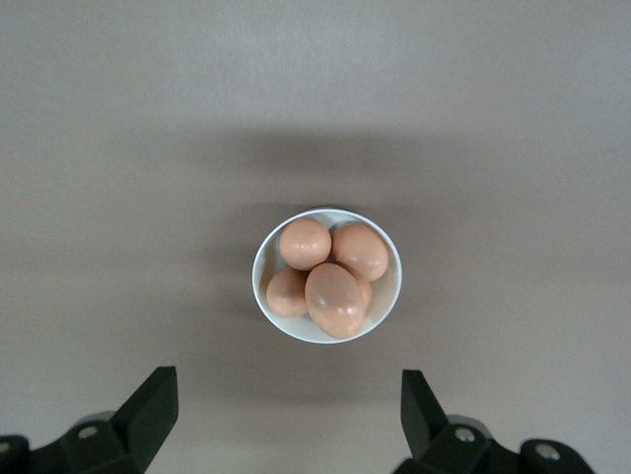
The white bowl located at (301, 328) is located 17 centimetres from the end effector's fingertips.
Along the gripper's pointing direction, the brown egg located at (336, 305) lies ahead of the fingertips by 12 centimetres.
With respect to the fingers, the brown egg located at (336, 305) is located on the right.
